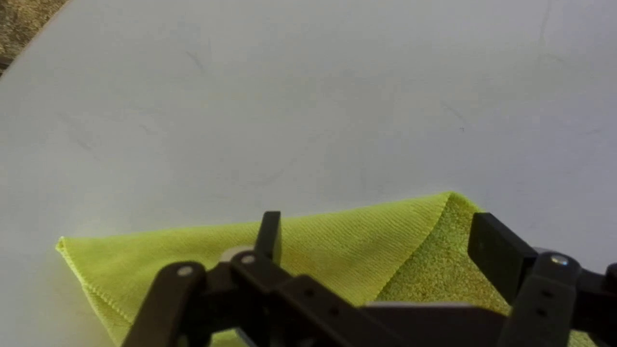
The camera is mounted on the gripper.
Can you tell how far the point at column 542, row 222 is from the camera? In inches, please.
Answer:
approx. 7.7 inches
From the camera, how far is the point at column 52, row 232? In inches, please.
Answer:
approx. 9.4 inches
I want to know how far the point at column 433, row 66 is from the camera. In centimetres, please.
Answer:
approx. 19.5 centimetres
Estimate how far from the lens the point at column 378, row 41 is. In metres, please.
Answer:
approx. 0.197 metres
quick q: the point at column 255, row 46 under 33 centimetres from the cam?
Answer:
yes
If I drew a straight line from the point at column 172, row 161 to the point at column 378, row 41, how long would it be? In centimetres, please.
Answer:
approx. 14.3 centimetres
